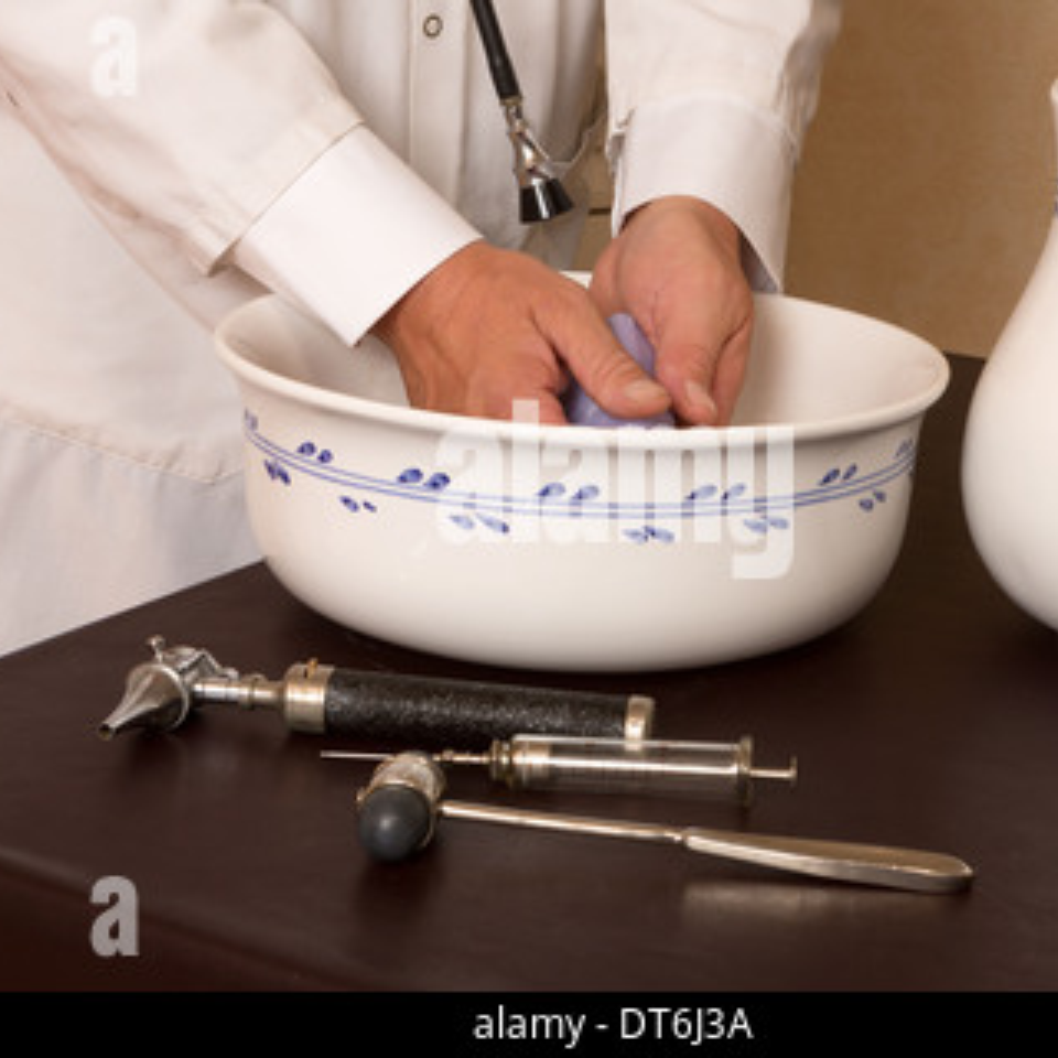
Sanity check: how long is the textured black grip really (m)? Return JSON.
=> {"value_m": 0.12}
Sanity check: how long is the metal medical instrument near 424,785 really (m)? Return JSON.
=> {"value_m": 0.23}
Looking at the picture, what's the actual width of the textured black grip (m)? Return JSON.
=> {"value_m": 0.03}
